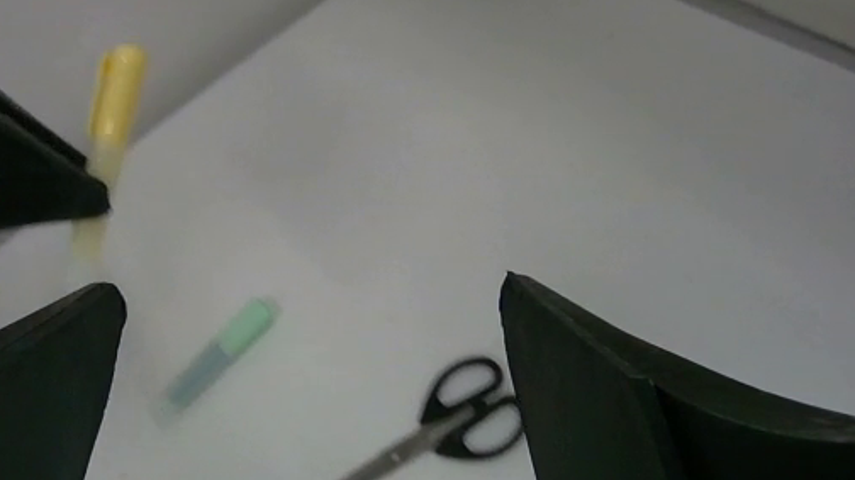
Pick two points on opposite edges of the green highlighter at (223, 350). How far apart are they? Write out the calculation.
Real span ≈ 11.1 cm
Edges: (167, 407), (272, 302)
Apparent span = √((272 − 167)² + (407 − 302)²) = 148 px
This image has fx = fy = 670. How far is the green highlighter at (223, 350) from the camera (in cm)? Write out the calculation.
Distance = focal length × real span ÷ apparent span = 670 × 11.1 ÷ 148 = 50.2 cm
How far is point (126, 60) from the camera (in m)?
0.28
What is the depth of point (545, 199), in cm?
49.1
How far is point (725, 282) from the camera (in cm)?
41.0
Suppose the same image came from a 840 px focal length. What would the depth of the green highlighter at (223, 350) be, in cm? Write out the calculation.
Distance = focal length × real span ÷ apparent span = 840 × 11.1 ÷ 148 = 63.0 cm
